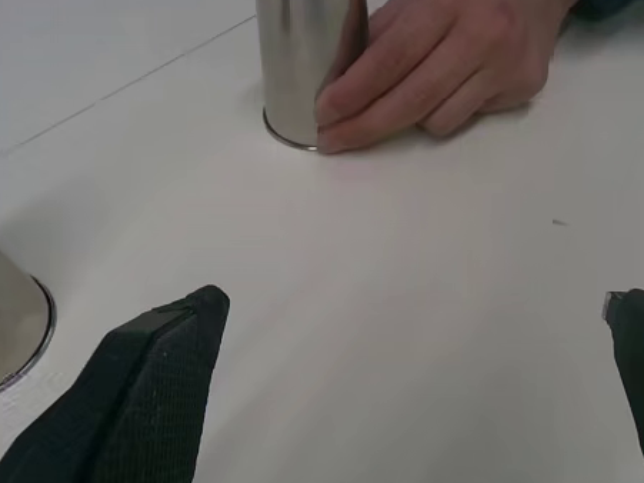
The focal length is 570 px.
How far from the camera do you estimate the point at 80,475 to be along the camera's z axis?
0.191 ft

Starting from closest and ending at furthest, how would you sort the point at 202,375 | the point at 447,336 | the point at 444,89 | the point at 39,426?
the point at 39,426
the point at 202,375
the point at 447,336
the point at 444,89

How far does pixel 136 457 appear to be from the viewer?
67mm

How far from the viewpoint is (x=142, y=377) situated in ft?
0.230

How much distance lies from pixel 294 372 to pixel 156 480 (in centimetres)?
14.2

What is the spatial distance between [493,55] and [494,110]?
39mm

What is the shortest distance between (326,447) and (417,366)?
4.5 cm

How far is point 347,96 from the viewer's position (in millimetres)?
263

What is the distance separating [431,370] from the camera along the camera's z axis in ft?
0.674

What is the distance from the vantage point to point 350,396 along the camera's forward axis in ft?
0.667

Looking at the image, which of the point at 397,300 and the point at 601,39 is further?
the point at 601,39

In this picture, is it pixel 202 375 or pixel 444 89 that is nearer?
pixel 202 375

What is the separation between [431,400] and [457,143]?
0.139 metres

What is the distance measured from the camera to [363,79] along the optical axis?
260mm

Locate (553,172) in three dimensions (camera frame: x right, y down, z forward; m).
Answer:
(0.112, -0.034, 0.265)

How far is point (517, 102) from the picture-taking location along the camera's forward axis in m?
0.281

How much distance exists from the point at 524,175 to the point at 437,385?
4.74 inches

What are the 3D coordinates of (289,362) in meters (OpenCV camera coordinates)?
(-0.012, 0.046, 0.216)

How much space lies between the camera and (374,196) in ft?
0.874

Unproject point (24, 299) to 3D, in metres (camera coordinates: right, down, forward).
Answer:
(-0.117, 0.023, 0.230)

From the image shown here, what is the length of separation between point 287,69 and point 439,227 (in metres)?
0.101

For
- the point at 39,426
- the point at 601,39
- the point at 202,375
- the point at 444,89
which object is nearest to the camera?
the point at 39,426

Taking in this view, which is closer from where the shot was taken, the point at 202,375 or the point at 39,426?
the point at 39,426
